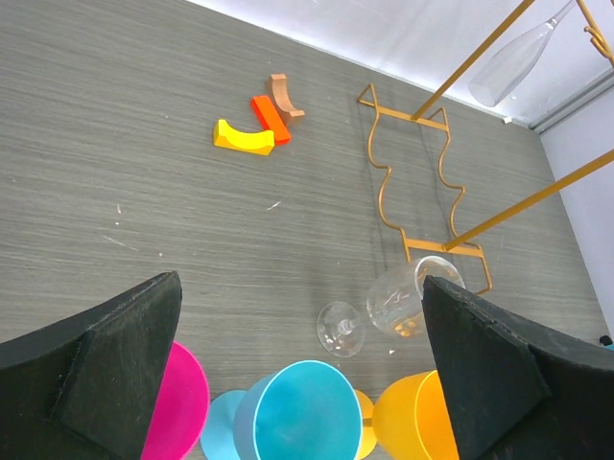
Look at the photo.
- Along the viewing direction, how far away is pixel [150, 112] (centimetres)? Roughly is fine. Format: JSON
- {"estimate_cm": 52}
- Along the viewing direction, how far away is pixel [136, 103] (centimetres)? Roughly is fine. Format: JSON
- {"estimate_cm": 51}
- Along the viewing direction, how far away is pixel [337, 357] (centimetres)? Roughly is fine. Format: JSON
- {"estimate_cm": 49}
- Along the viewing direction, how far away is pixel [243, 316] (centimetres)? Roughly is fine. Format: JSON
- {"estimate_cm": 46}
- Along the viewing direction, how far away is pixel [571, 264] (centimetres)? Roughly is fine. Format: JSON
- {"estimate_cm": 81}
